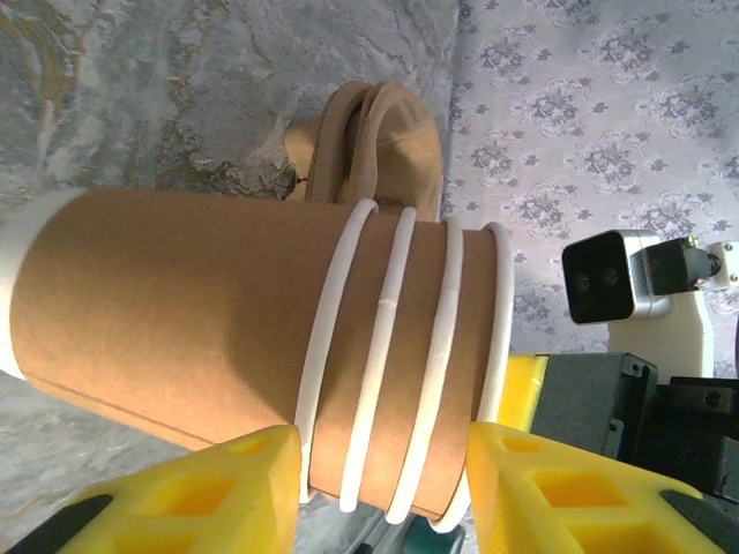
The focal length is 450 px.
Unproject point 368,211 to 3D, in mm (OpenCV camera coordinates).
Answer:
(-2, -16, 110)

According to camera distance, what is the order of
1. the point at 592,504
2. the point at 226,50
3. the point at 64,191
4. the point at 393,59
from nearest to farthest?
the point at 592,504 < the point at 64,191 < the point at 226,50 < the point at 393,59

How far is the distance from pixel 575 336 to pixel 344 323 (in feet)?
1.667

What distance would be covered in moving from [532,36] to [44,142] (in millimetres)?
519

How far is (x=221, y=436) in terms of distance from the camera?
0.338 feet

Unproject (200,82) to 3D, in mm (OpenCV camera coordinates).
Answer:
(-74, -83, 191)

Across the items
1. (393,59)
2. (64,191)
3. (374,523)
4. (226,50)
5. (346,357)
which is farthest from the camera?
(374,523)

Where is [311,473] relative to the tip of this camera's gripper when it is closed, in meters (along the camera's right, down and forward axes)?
(-0.015, 0.008, 0.006)

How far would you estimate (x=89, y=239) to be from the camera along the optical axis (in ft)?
0.388

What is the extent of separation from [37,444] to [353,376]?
0.133 m

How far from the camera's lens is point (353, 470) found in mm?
93

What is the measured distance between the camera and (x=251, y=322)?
0.324 feet

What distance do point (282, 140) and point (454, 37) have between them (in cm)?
30.0

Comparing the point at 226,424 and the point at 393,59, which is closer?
the point at 226,424

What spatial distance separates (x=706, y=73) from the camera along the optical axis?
17.52 inches

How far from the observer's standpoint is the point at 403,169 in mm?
280

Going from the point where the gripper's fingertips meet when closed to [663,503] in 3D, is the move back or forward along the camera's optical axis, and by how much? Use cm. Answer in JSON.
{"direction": "back", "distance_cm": 3.4}

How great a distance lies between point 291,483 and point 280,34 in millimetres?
222

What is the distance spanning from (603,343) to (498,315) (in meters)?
0.497

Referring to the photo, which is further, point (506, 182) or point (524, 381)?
point (506, 182)

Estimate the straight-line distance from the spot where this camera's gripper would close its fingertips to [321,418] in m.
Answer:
0.014

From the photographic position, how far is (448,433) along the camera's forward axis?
0.091 m

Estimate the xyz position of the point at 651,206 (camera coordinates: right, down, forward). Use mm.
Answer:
(297, -77, 482)

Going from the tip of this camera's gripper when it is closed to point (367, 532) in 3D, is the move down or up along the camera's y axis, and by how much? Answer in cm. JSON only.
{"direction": "down", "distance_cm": 21.7}

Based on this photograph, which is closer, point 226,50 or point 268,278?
point 268,278

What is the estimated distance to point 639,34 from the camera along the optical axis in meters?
0.465

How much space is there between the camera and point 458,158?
22.36 inches
